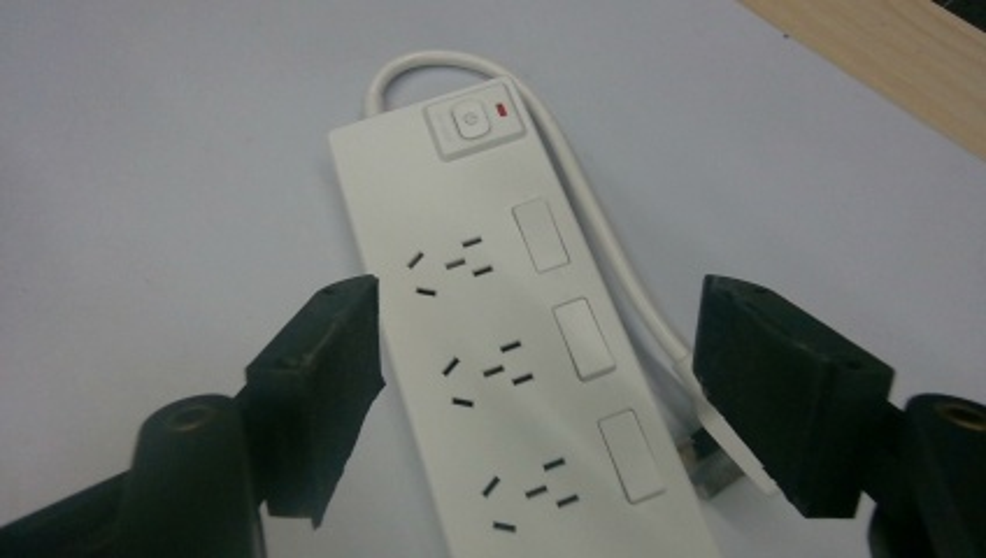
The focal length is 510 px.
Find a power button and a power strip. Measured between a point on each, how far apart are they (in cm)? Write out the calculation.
Power button: pixel (470, 119), depth ≈ 21.4 cm
Power strip: pixel (556, 473), depth ≈ 17.4 cm
Difference across the image ≈ 13.8 cm
Depth difference = 21.4 - 17.4 = 4.0 cm
Total distance = √(difference across the image² + depth difference²) = √(13.8² + 4.0²) = 14.4 cm
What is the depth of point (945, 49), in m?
0.25
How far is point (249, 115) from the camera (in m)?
0.25
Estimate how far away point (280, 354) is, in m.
0.07
